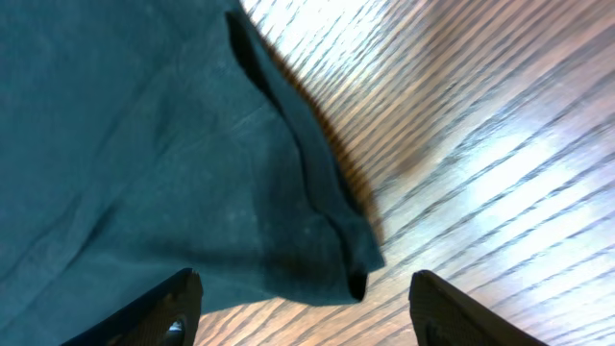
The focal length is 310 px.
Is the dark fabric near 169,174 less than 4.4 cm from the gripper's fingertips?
No.
